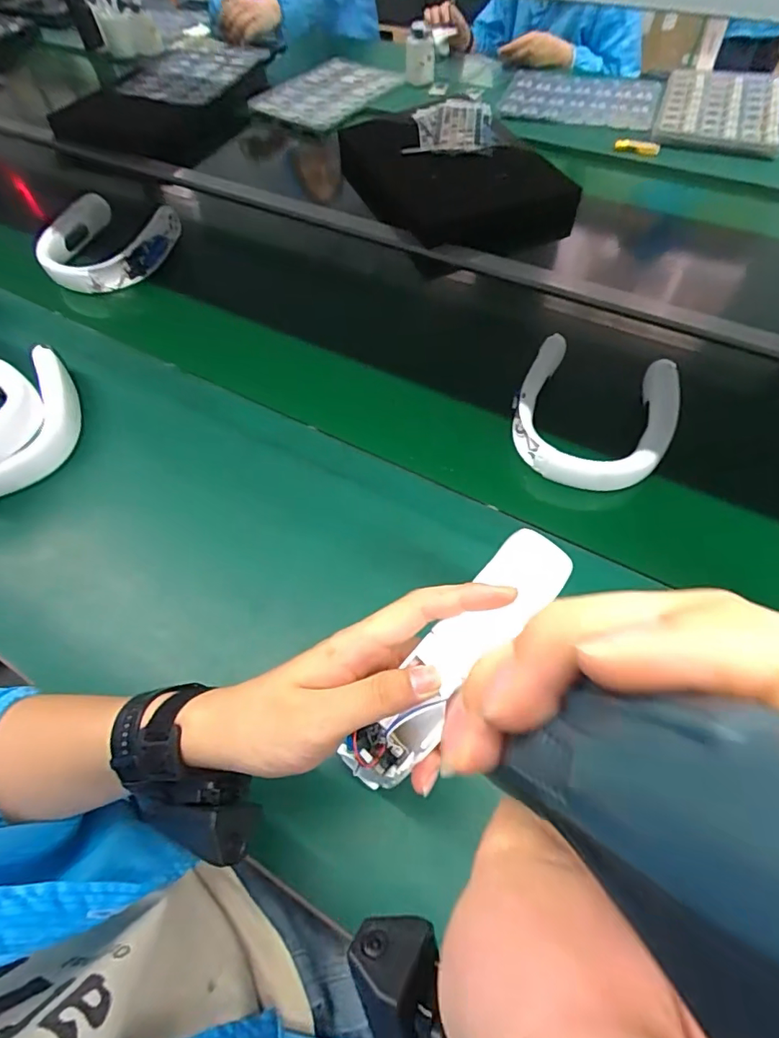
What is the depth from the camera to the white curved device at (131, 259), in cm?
81.2
